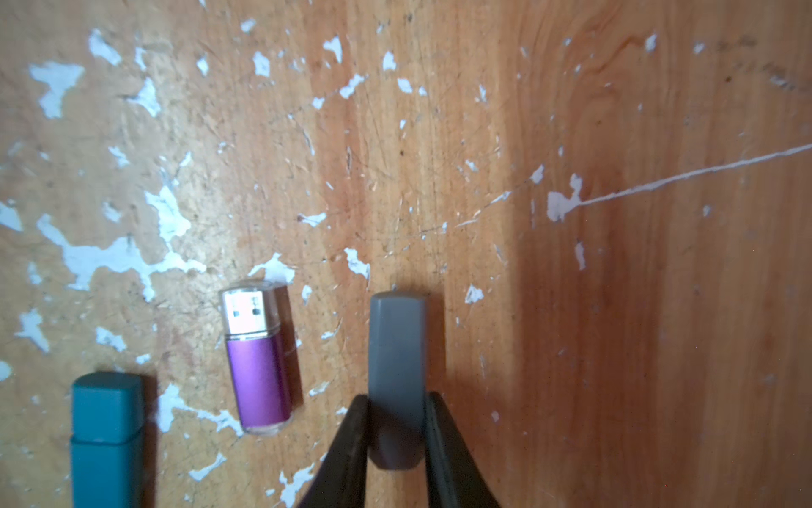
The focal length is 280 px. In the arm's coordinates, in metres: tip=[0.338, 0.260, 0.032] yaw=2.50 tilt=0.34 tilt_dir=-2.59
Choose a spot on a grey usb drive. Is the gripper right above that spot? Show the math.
Grey usb drive: at (398, 351)
Where the gripper would land: (400, 411)
Gap right in the picture ≈ -0.001 m
Gap up in the picture ≈ 0.019 m
Picture right, in the arm's axes = (cos(yaw), sin(yaw)) = (cos(2.50), sin(2.50)) = (-0.801, 0.598)
Picture up, in the arm's axes = (-sin(yaw), cos(yaw)) = (-0.598, -0.801)
Move = gap right * picture right + gap up * picture up = -0.001 * (-0.801, 0.598) + 0.019 * (-0.598, -0.801) = (-0.011, -0.016) m
Target = tip + move = (0.338, 0.260) + (-0.011, -0.016) = (0.327, 0.244) m
Length of the move = sqrt((-0.011)^2 + (-0.016)^2) = 0.019 m
Lined up (within 0.02 m)? 0.019 < 0.02, so yes
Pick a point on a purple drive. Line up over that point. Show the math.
Purple drive: at (259, 378)
Where the gripper would land: (400, 411)
Gap right in the picture ≈ -0.048 m
Gap up in the picture ≈ 0.008 m
Picture right, in the arm's axes = (cos(yaw), sin(yaw)) = (cos(2.50), sin(2.50)) = (-0.801, 0.598)
Picture up, in the arm's axes = (-sin(yaw), cos(yaw)) = (-0.598, -0.801)
Move = gap right * picture right + gap up * picture up = -0.048 * (-0.801, 0.598) + 0.008 * (-0.598, -0.801) = (0.034, -0.035) m
Target = tip + move = (0.338, 0.260) + (0.034, -0.035) = (0.372, 0.225) m
Length of the move = sqrt(0.034^2 + (-0.035)^2) = 0.049 m
Lined up to begin with (within 0.02 m)? 0.049 >= 0.02, so no
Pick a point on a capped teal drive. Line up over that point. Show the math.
Capped teal drive: at (108, 434)
Where the gripper would land: (400, 411)
Gap right in the picture ≈ -0.098 m
Gap up in the picture ≈ -0.009 m
Picture right, in the arm's axes = (cos(yaw), sin(yaw)) = (cos(2.50), sin(2.50)) = (-0.801, 0.598)
Picture up, in the arm's axes = (-sin(yaw), cos(yaw)) = (-0.598, -0.801)
Move = gap right * picture right + gap up * picture up = -0.098 * (-0.801, 0.598) + (-0.009) * (-0.598, -0.801) = (0.084, -0.051) m
Target = tip + move = (0.338, 0.260) + (0.084, -0.051) = (0.422, 0.209) m
Length of the move = sqrt(0.084^2 + (-0.051)^2) = 0.098 m
Lined up to begin with (within 0.02 m)? 0.098 >= 0.02, so no
